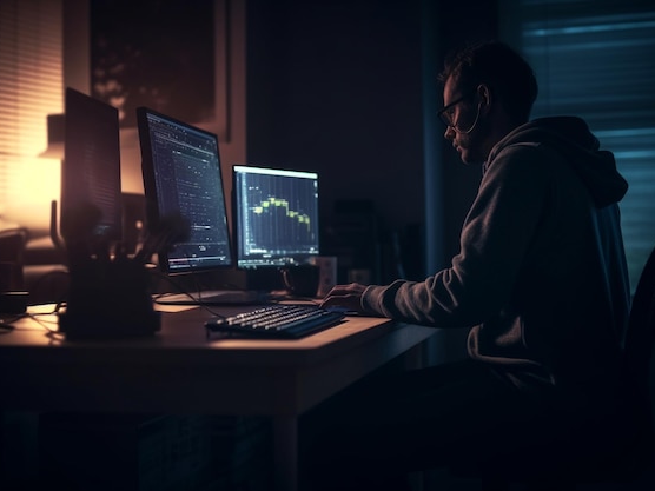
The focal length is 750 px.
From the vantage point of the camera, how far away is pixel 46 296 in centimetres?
323

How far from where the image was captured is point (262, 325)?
1.28 metres

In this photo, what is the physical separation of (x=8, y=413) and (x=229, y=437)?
2.03 feet

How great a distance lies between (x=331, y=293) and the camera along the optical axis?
1813 mm

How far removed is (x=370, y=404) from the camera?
1511 millimetres

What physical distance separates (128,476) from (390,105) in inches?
79.2

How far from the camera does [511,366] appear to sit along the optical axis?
1.56 meters

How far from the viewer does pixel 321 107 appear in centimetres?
312

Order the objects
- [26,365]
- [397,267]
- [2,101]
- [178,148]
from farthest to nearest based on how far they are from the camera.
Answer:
[2,101] > [397,267] > [178,148] > [26,365]

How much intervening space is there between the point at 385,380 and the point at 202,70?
1781 millimetres

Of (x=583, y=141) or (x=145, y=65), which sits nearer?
(x=583, y=141)

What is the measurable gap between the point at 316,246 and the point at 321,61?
88 cm

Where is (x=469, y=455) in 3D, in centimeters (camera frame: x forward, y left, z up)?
(141, -27, -40)

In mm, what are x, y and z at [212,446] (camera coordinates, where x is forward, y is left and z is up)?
(1913, 295, -518)

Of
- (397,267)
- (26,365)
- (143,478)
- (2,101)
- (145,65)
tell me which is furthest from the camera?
(2,101)

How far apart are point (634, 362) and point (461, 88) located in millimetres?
787

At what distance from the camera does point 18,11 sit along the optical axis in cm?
469

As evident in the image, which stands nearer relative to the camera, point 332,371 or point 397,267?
point 332,371

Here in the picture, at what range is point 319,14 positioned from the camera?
3.12 metres

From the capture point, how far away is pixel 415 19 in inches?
117

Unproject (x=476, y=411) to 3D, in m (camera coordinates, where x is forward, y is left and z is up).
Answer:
(1.44, -0.29, -0.32)

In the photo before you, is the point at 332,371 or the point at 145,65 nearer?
the point at 332,371

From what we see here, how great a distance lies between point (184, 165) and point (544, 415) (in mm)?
1110
